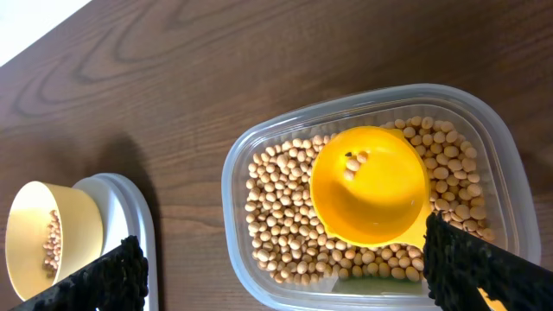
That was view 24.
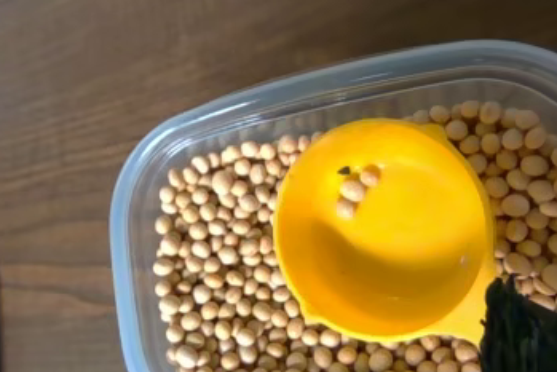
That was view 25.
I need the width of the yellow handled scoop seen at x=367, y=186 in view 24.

6.5 cm

